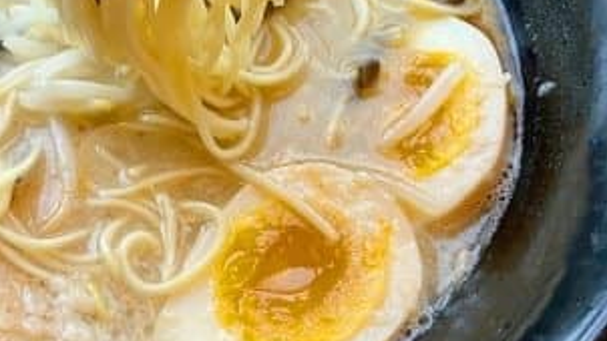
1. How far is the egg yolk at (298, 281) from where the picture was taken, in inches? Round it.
13
